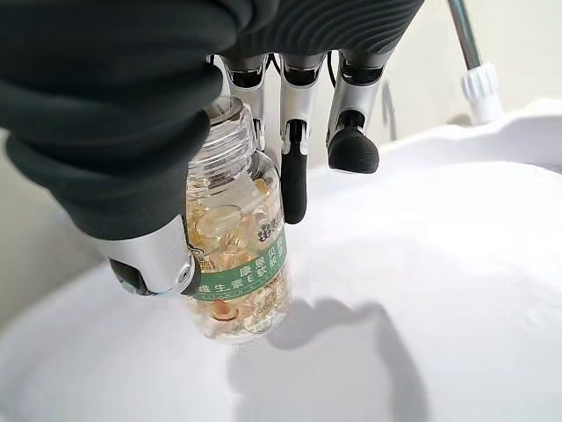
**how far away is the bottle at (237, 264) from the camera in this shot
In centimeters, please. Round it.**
10 centimeters.

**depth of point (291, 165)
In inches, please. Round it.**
About 4 inches.

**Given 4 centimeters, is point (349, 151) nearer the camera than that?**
No.

